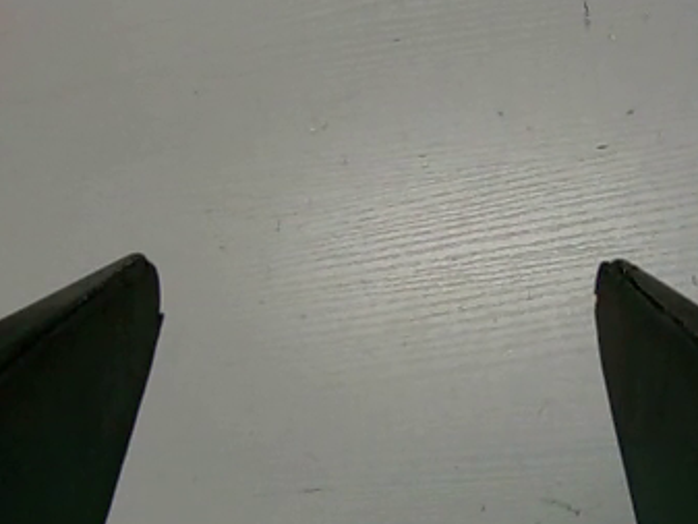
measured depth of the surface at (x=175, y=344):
42.3 centimeters
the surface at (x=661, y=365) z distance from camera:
11.1 centimeters
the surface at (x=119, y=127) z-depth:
45.5 centimeters
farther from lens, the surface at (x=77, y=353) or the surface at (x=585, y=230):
The surface at (x=585, y=230)
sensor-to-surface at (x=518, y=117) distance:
38.4 centimeters
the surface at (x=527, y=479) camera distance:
36.0 centimeters
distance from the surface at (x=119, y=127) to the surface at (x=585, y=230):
25.9 centimeters
